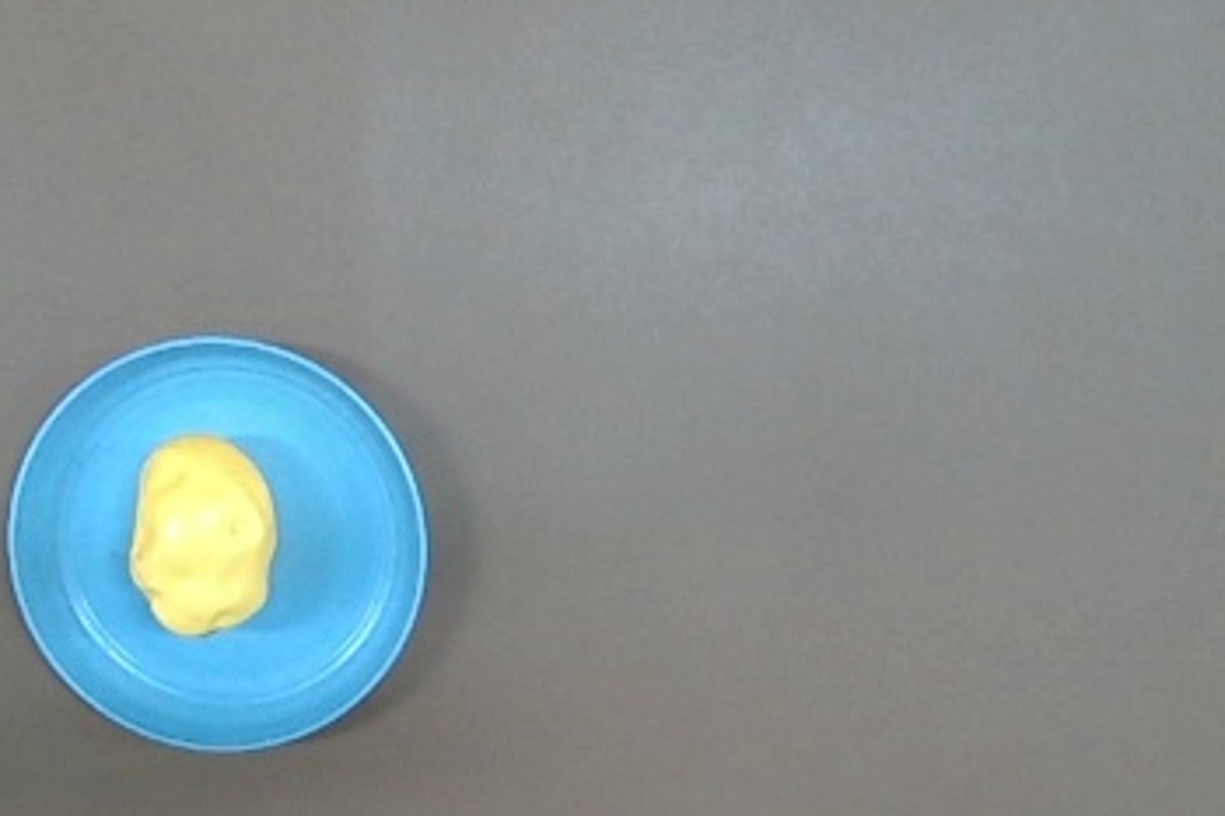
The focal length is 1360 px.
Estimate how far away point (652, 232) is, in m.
0.647
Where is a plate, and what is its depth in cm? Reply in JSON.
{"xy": [271, 681], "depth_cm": 66.5}
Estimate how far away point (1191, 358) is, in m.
0.654
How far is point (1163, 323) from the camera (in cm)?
65.2
